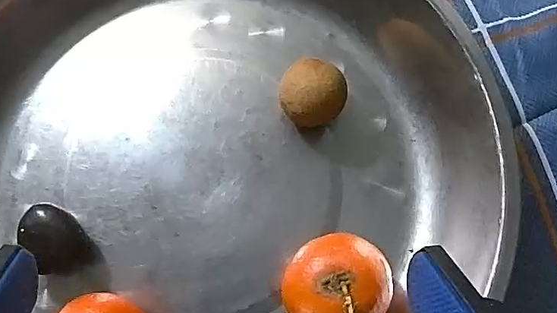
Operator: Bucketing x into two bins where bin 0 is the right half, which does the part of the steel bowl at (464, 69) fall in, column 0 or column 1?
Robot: column 0
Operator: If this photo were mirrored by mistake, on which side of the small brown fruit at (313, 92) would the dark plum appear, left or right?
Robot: right
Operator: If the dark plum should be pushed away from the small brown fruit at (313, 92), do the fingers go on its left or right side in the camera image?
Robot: right
